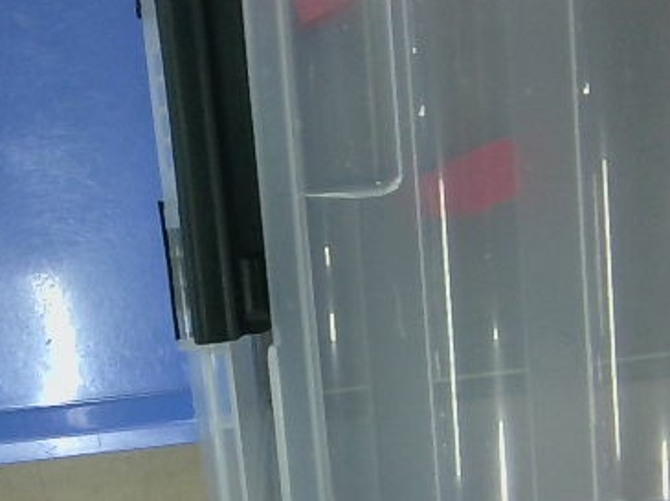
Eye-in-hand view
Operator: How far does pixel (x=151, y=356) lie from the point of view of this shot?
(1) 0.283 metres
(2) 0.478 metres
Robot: 2
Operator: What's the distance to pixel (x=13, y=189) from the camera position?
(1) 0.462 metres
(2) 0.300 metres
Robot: 1
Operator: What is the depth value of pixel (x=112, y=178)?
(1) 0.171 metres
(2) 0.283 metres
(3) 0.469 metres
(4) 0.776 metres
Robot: 3
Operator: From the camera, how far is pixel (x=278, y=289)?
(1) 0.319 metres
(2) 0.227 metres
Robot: 1
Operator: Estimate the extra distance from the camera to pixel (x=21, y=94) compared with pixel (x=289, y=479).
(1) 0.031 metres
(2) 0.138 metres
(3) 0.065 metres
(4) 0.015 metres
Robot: 2
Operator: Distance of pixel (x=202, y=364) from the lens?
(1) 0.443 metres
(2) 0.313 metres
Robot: 2
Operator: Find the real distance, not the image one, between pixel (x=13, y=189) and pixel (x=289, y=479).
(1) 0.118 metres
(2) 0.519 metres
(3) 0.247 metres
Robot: 3
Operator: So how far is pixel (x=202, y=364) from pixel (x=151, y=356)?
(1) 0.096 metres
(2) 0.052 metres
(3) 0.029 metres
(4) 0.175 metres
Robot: 4
